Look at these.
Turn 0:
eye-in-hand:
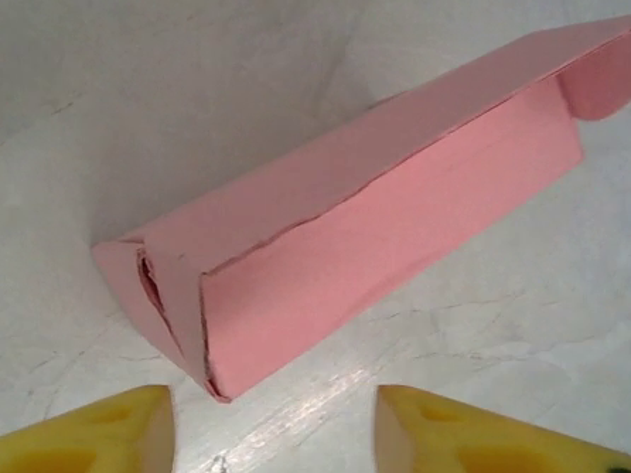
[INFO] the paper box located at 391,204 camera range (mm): 156
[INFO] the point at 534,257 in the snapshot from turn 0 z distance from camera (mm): 332
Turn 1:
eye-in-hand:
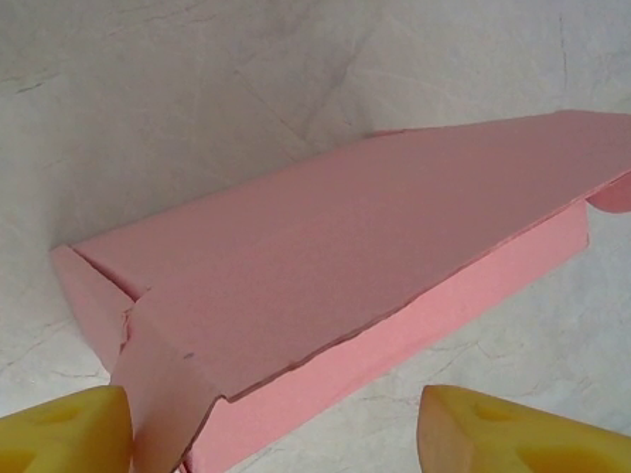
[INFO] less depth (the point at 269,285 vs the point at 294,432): point at 269,285
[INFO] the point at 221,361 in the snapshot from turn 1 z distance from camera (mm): 80
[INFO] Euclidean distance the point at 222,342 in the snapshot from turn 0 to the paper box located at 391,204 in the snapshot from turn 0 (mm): 59
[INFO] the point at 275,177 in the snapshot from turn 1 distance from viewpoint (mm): 219
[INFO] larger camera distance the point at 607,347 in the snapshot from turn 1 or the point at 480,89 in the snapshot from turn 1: point at 607,347 in the snapshot from turn 1
